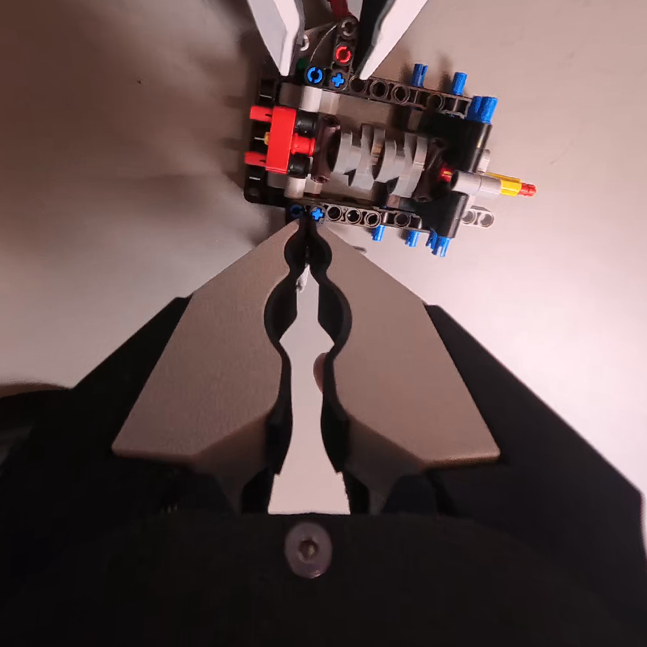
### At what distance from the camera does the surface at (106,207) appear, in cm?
17.2 cm

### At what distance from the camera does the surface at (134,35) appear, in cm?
13.9 cm

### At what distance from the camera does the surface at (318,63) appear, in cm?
12.9 cm

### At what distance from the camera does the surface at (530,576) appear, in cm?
5.3 cm

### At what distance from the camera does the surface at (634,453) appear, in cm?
25.8 cm

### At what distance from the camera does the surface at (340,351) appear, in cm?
8.9 cm

